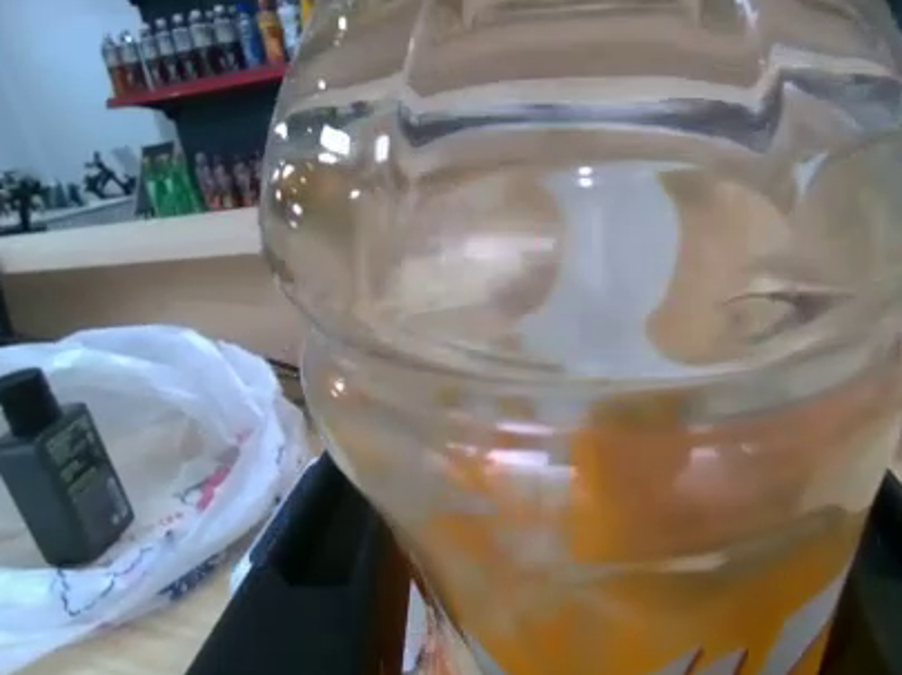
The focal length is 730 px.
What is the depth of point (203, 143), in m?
2.476
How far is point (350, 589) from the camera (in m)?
0.080
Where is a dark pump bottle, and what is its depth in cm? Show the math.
Pixel: (52, 457)
Edges: (10, 375), (100, 554)
Span in pixels = √((100 − 10)² + (554 − 375)²) = 200 px
Real span ≈ 14.0 cm
Distance = focal length × real span / span in pixels = 730 × 14.0 / 200 = 51.1 cm
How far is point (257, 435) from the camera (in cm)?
55.7
